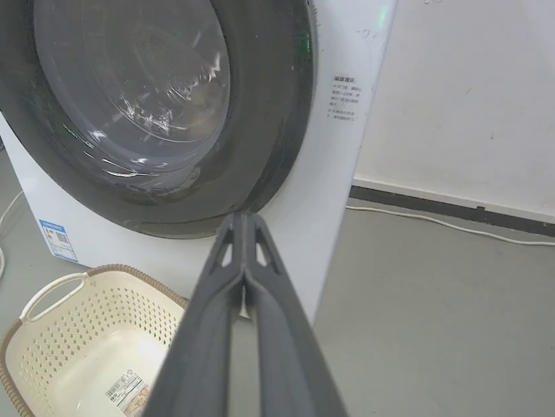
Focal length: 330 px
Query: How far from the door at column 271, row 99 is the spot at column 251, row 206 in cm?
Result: 13.6 centimetres.
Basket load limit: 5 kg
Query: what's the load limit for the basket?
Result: The basket's load limit is 5 kg.
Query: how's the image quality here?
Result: Bright but a bit soft and hazy
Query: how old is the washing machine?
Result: Can't tell its age from the photo.
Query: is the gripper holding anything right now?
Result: No, the jaws look closed with nothing held between them.
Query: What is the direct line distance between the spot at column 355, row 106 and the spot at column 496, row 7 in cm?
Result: 61.8 centimetres.
